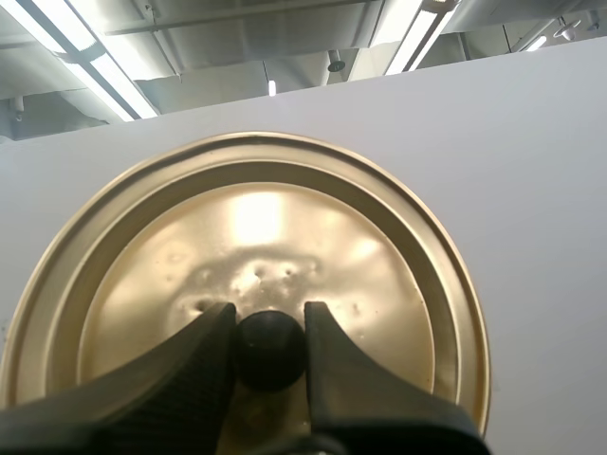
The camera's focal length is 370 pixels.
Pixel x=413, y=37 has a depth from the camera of 211 centimetres.
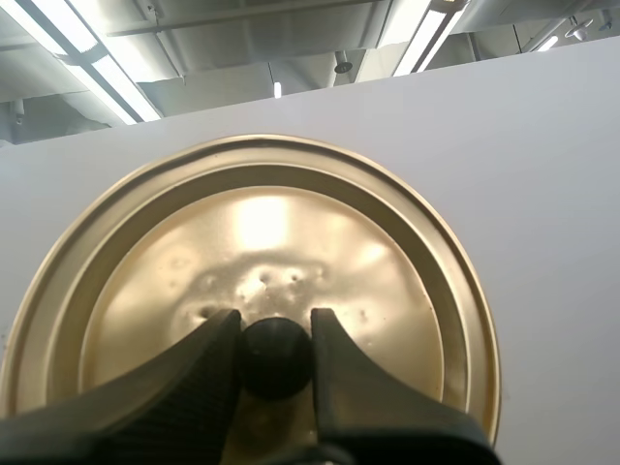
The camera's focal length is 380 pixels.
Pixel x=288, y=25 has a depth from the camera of 211 centimetres.
